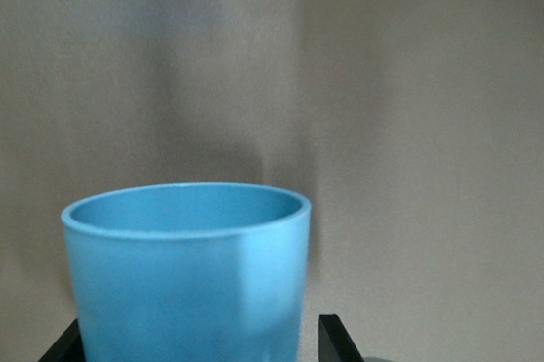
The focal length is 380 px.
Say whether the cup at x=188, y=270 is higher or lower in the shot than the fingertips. Higher
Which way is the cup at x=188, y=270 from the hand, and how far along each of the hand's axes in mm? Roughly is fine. Left by 2 millimeters / up by 45 millimeters / back by 57 millimeters
